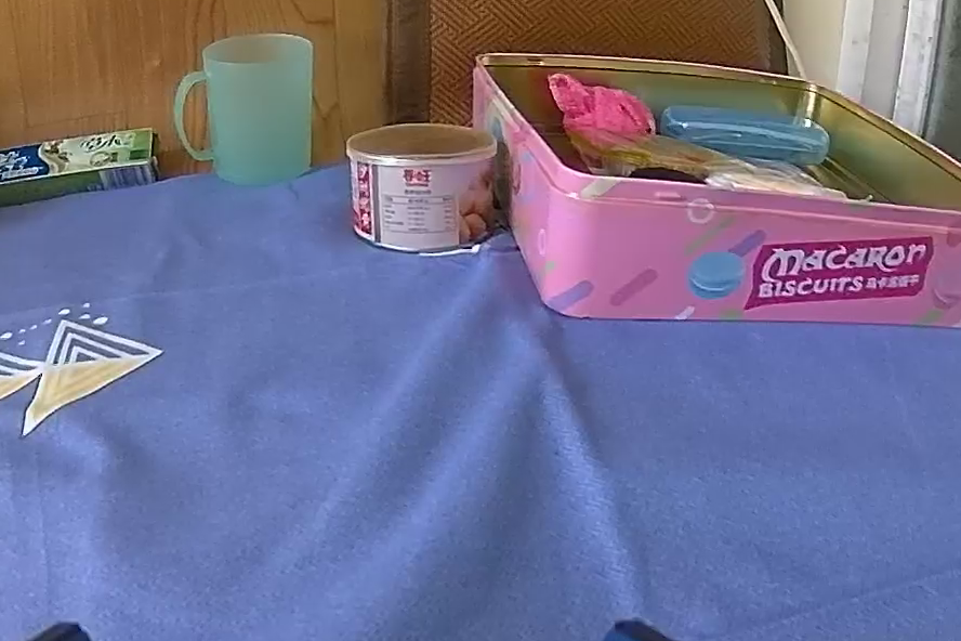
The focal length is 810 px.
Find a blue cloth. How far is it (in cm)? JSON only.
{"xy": [346, 540], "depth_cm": 25.0}
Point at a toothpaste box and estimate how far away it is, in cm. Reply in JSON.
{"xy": [106, 159], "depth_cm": 54.9}
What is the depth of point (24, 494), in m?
0.270
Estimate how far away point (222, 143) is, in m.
0.538
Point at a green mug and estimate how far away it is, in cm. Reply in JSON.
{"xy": [257, 81], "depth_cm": 50.6}
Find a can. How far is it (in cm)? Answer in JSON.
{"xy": [419, 179], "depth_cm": 40.0}
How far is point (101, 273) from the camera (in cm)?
42.0
